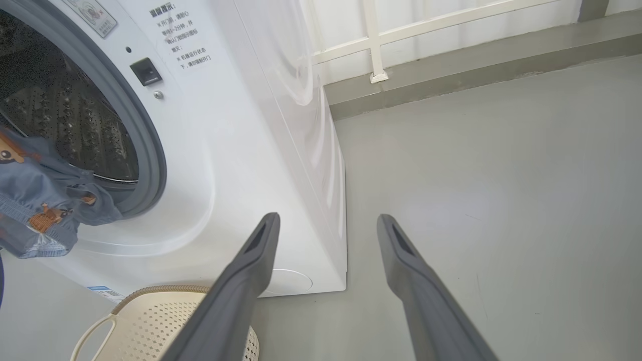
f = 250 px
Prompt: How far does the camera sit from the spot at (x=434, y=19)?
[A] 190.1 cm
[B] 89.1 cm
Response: B

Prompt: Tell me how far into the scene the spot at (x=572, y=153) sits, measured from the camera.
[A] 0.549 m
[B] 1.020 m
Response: A

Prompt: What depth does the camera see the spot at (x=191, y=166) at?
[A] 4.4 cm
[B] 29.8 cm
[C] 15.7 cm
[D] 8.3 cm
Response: B

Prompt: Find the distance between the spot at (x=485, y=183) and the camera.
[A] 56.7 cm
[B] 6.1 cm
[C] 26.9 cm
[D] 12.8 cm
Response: A

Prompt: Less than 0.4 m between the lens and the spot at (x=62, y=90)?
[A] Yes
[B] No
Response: B

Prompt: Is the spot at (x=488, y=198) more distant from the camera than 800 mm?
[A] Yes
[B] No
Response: B

